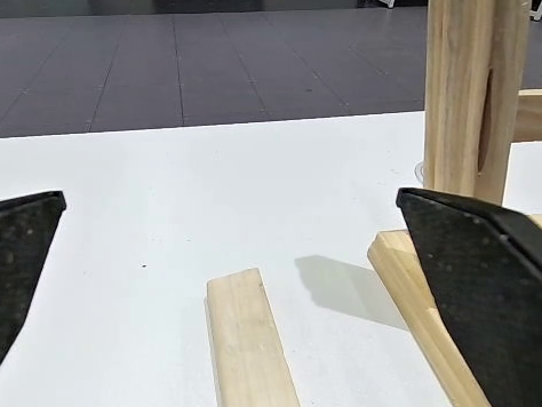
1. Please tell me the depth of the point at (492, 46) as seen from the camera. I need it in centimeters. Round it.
14
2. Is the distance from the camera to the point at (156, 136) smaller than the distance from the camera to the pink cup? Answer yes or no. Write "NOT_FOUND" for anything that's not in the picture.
NOT_FOUND
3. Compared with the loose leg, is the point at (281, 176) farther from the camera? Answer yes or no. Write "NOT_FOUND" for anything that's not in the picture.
Yes.
